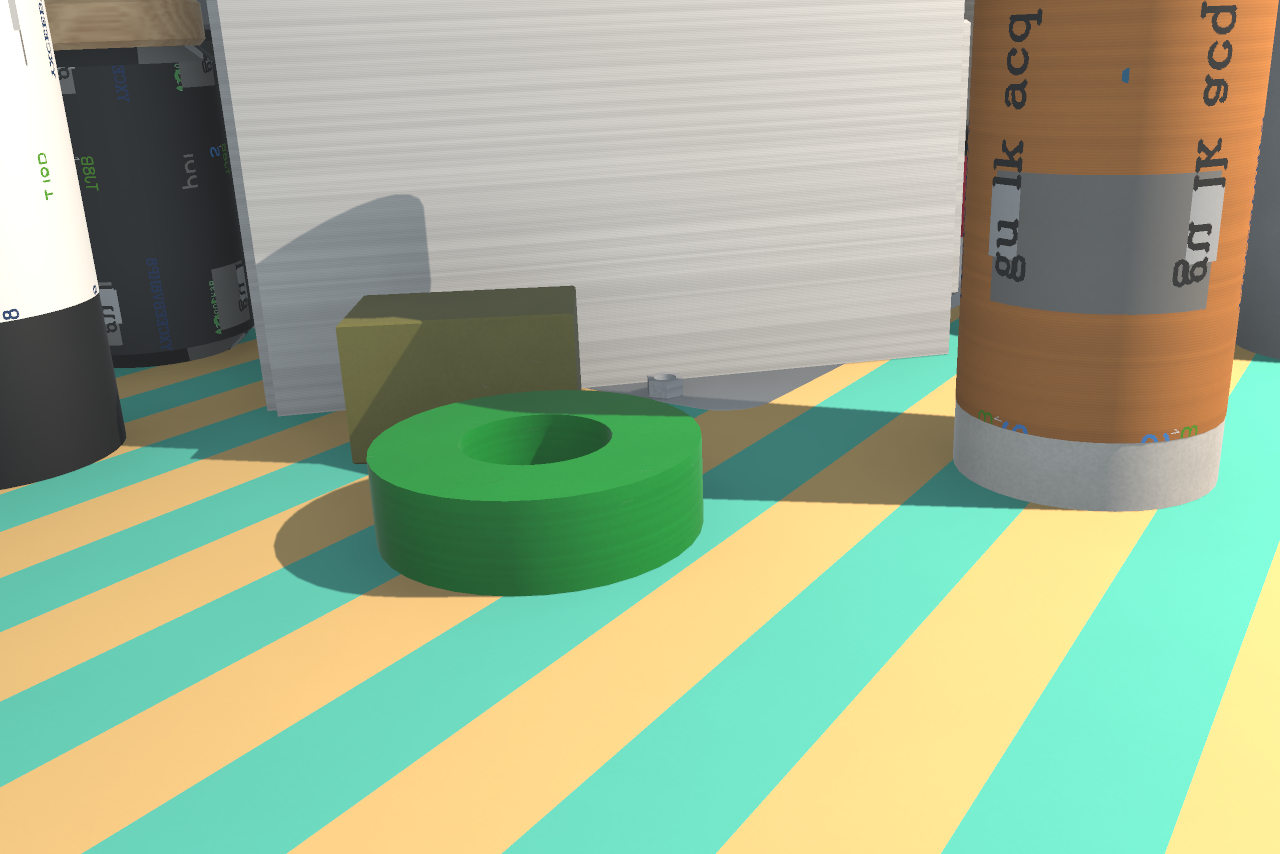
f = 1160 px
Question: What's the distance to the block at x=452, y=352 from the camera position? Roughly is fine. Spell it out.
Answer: Twenty-eight centimetres.

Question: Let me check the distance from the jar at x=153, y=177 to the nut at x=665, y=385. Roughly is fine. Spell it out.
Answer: Eighteen centimetres.

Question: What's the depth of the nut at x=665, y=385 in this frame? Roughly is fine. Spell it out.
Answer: Thirty-three centimetres.

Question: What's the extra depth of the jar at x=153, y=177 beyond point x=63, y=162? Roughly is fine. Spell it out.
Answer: Eight centimetres.

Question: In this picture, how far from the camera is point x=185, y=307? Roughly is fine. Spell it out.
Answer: Thirty-eight centimetres.

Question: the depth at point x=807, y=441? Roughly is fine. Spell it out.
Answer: Twenty-nine centimetres.

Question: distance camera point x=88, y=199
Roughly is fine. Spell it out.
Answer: Thirty-six centimetres.

